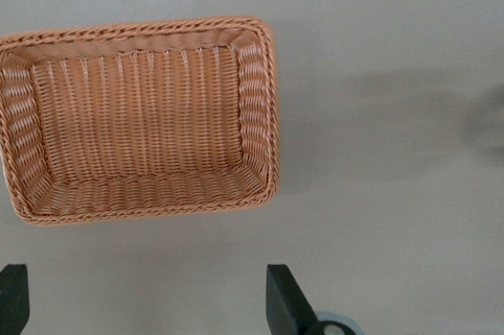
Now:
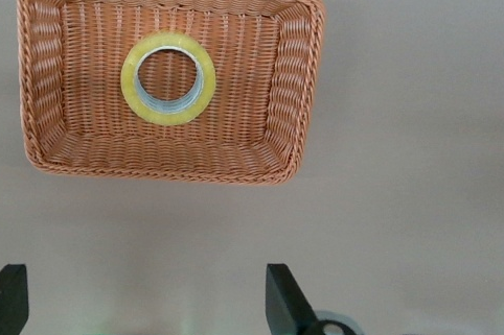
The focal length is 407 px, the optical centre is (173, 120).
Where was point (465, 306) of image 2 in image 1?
[489, 304]
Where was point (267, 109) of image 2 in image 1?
[240, 133]
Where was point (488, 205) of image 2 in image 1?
[486, 195]
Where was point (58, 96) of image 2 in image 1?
[39, 151]
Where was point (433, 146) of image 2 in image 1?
[414, 144]
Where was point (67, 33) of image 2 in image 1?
[39, 92]
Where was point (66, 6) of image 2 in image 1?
[34, 67]
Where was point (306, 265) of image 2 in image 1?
[312, 282]
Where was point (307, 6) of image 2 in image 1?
[255, 32]
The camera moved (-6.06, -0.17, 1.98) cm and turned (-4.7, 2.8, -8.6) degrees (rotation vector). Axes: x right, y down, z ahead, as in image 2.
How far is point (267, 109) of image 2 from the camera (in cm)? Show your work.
Match in image 1: (240, 133)
Lens distortion: small
Corrected for the turn = (240, 133) rotated by (4.7, -2.8, 8.6) degrees = (220, 108)
Disparity in x = 220 - 267 = -47 px
Pixels from centre = 220 - 173 = 47 px
Depth = (focal length · move right - pixels from centre · move ahead) / disparity = (407 · (-6.06) - 47 · 1.98) / (-47) = (-2466.42 - 93.06) / (-47) = -2559.48 / (-47) = 54.5 cm
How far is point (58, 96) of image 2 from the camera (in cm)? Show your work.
Match in image 1: (39, 151)
Lens distortion: small
Corrected for the turn = (39, 151) rotated by (4.7, -2.8, 8.6) degrees = (16, 96)
Disparity in x = 16 - 58 = -42 px
Pixels from centre = 16 - 173 = -157 px
Depth = (focal length · move right - pixels from centre · move ahead) / disparity = (407 · (-6.06) - (-157) · 1.98) / (-42) = (-2466.42 - (-310.86)) / (-42) = -2155.56 / (-42) = 51.3 cm
